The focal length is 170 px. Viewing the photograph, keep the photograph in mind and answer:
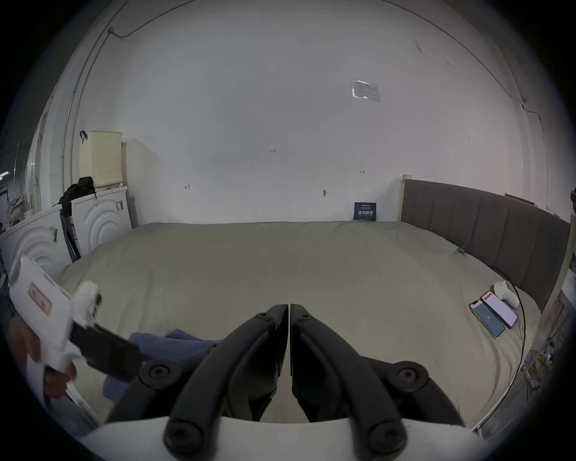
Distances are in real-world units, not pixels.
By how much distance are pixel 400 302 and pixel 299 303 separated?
0.250 metres

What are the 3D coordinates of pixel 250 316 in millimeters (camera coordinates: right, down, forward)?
(-79, 183, 328)

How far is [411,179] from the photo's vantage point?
3.201 feet

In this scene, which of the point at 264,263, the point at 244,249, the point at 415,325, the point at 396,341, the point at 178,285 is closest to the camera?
the point at 396,341

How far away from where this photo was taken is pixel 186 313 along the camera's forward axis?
1.035 feet

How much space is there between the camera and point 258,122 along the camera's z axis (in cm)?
94.2

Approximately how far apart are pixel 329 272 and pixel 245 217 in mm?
789

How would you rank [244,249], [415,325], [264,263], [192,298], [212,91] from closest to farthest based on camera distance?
[415,325], [192,298], [264,263], [244,249], [212,91]

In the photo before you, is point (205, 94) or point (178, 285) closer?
point (178, 285)

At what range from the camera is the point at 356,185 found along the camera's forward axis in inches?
42.14

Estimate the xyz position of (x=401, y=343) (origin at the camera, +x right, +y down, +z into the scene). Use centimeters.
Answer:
(21.8, 21.6, 23.1)

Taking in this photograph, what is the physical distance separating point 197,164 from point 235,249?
76.1cm

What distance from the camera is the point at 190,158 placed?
99.7 centimetres

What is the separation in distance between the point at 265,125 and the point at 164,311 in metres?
1.088

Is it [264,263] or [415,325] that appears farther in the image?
[264,263]

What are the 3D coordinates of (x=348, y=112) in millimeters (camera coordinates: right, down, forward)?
(402, -794, 920)

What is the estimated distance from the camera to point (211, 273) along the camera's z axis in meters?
0.480

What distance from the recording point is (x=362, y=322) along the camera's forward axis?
301 millimetres

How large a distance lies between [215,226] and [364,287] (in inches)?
35.64

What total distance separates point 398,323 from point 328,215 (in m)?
0.906

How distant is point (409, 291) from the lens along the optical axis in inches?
14.37

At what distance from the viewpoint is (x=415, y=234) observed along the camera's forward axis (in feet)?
2.391

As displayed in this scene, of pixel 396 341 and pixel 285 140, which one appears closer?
pixel 396 341
